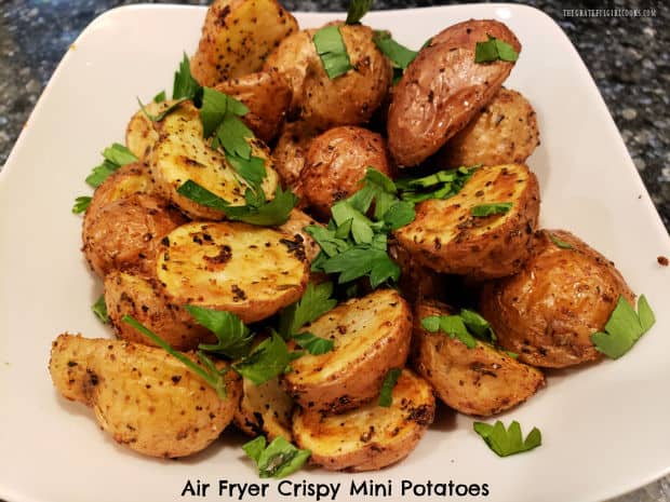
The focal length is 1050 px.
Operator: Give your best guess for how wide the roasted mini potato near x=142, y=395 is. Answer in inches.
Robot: 1.1
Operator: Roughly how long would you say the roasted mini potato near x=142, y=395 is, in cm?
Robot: 5.0
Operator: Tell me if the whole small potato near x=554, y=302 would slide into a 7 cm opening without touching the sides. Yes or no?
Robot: Yes
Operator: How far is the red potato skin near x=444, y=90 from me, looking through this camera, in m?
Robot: 0.311
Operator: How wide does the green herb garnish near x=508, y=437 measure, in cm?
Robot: 1.0
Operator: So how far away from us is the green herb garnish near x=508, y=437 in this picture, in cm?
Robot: 28.9
